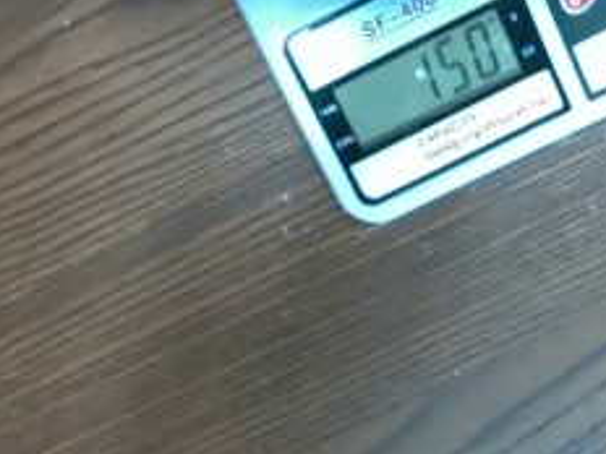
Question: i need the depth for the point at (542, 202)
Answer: ~26.7cm

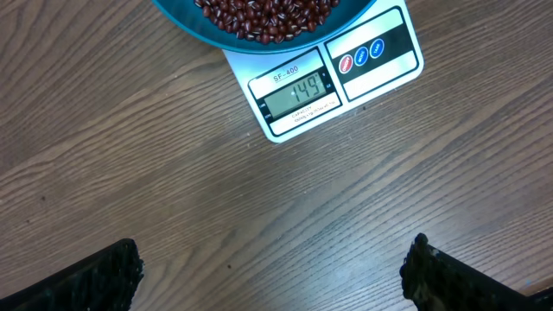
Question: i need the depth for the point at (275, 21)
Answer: ~20.4cm

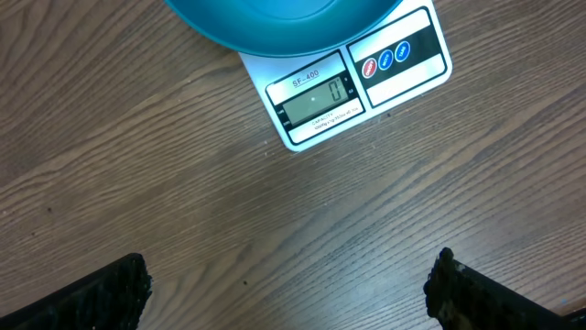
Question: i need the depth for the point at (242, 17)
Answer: ~21.6cm

